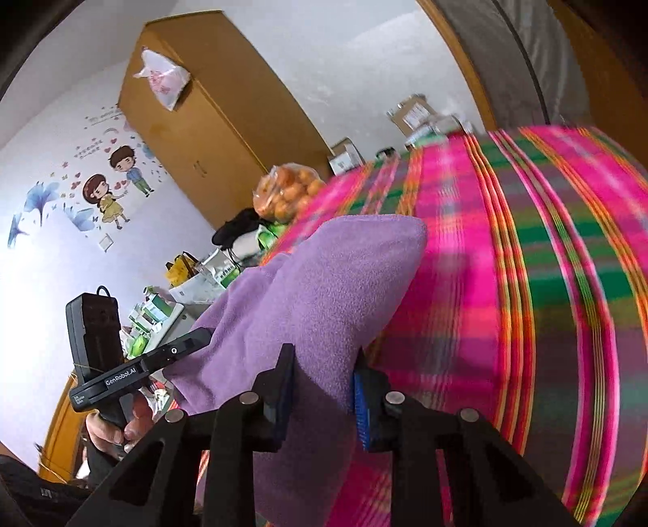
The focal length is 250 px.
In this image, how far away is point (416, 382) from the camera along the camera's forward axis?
0.17 m

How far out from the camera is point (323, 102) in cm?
117.5

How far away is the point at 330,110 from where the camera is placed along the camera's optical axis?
3.946 feet

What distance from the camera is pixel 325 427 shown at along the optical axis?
9.0 cm

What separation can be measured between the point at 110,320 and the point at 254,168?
3.482 feet

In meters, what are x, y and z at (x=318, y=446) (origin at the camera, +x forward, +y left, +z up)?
(0.087, 0.001, -0.066)

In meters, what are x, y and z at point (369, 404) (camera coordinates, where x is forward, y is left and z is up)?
(0.075, -0.016, -0.039)

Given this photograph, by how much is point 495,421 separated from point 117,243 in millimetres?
1800

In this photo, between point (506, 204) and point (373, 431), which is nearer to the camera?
point (373, 431)

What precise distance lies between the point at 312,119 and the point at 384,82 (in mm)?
529

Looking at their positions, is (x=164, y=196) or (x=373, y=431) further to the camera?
(x=164, y=196)

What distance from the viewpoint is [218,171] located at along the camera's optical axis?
118.4cm

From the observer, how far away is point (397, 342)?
203 millimetres

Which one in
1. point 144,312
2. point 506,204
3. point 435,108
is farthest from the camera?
point 144,312

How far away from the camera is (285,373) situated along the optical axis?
92 mm

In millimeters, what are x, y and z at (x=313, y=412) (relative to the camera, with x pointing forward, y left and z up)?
(93, 3, -52)

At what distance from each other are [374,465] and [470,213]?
282 millimetres

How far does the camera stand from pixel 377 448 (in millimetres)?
64

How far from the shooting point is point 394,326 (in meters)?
0.22

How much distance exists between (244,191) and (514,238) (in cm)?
129.1

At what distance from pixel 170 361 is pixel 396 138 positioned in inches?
56.82

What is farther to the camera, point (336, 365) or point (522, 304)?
point (522, 304)

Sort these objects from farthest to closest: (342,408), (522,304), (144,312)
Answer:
(144,312), (522,304), (342,408)
